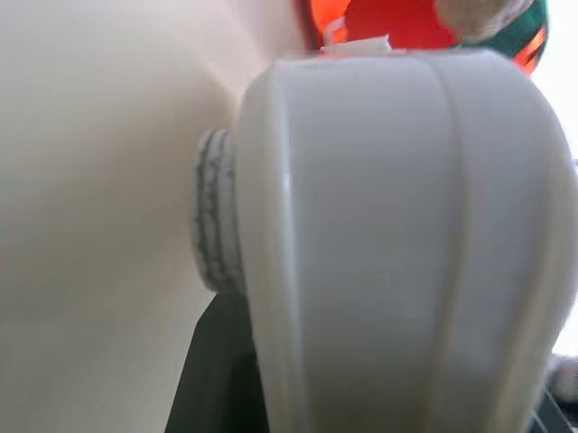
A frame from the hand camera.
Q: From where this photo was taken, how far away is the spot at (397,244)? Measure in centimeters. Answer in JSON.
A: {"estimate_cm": 4.9}
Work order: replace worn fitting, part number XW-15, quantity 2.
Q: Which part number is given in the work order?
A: The part number is XW-15.
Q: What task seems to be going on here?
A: The camera seems to be held very close to a rounded object with a ridged knob, perhaps to reach or handle it, but the exact task isn't clear.
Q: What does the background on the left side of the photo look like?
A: It is a plain, pale, blurry surface.
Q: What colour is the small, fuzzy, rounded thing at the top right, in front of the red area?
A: It is a brownish tan.
